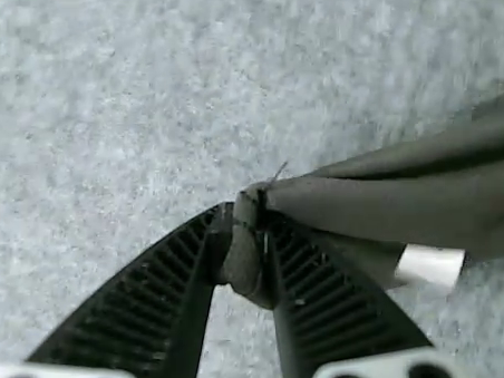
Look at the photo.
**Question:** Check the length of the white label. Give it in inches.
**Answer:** 0.7

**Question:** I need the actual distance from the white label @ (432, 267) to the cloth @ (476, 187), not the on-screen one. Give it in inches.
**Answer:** 1.1

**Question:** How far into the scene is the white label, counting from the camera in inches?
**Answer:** 5.8

